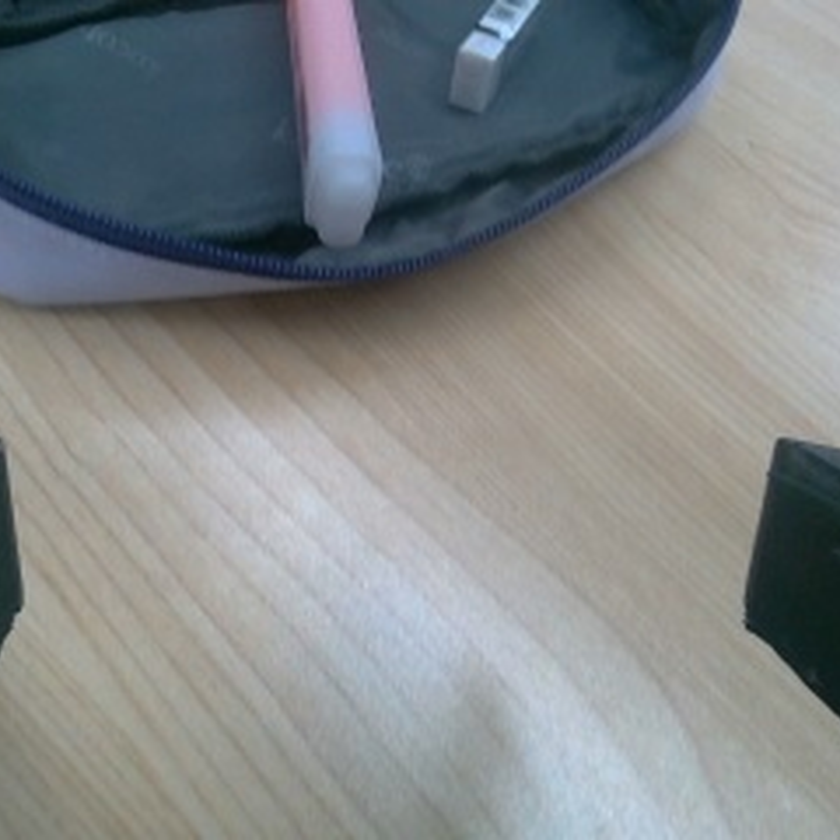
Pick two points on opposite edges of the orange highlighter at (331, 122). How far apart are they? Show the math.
True size ≈ 1.7 cm
Endpoints: (301, 125), (374, 119)
Size in pixels = √((374 - 301)² + (125 - 119)²) = 73 px
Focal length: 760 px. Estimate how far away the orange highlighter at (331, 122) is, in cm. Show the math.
Distance from the camera = focal length × true size / size in pixels = 760 × 1.7 / 73 = 17.7 cm
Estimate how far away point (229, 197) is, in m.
0.190
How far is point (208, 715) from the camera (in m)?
0.142
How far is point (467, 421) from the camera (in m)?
0.174
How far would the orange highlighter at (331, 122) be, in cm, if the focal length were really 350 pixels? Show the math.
Distance from the camera = focal length × true size / size in pixels = 350 × 1.7 / 73 = 8.2 cm
